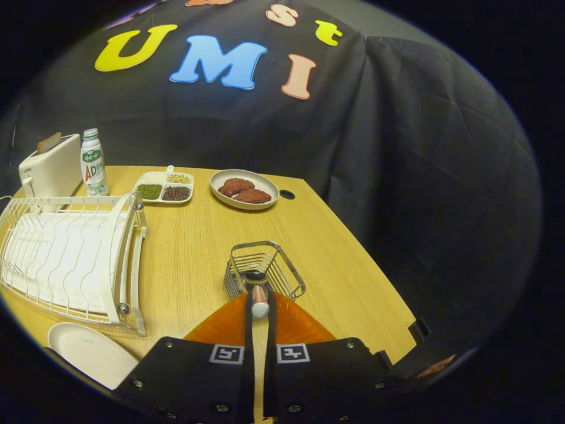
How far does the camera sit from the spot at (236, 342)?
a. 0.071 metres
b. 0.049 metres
a.
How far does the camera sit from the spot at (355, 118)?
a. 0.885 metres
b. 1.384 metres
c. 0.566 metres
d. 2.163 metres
a.
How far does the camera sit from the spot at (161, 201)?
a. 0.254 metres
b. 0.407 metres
b.
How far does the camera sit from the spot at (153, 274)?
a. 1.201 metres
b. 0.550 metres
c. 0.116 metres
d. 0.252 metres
d.
